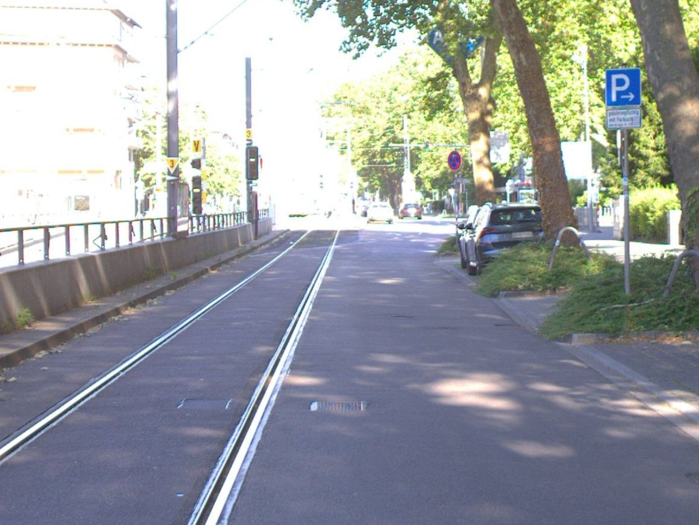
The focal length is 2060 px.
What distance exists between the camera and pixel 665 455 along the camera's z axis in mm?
12671

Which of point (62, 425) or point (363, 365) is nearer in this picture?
point (62, 425)

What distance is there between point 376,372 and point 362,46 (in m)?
45.0

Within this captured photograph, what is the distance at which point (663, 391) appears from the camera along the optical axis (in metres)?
16.8

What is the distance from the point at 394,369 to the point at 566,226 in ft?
66.9

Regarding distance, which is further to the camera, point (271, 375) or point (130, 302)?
point (130, 302)

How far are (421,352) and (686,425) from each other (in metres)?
6.73

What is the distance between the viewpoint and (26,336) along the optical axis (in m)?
21.2

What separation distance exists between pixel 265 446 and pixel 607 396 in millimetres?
4317

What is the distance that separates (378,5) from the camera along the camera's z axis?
63518mm

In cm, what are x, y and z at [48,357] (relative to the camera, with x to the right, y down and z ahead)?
(-290, 90, 1988)

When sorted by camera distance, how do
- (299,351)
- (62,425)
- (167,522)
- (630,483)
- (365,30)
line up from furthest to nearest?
1. (365,30)
2. (299,351)
3. (62,425)
4. (630,483)
5. (167,522)

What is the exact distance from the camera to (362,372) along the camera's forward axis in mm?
18349

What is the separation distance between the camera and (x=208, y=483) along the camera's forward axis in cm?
1117

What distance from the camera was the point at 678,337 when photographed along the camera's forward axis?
21817 millimetres

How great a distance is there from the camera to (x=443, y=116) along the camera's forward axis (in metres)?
61.9

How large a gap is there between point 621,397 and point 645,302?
650 centimetres

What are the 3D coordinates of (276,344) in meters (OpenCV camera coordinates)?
(-0.77, 0.86, 21.69)

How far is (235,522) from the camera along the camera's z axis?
9.80 metres

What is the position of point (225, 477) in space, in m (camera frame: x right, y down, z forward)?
(-0.69, 1.19, 11.44)

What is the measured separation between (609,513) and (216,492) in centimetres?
209

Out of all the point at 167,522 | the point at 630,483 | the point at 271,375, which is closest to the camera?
the point at 167,522

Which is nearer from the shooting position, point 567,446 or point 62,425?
point 567,446
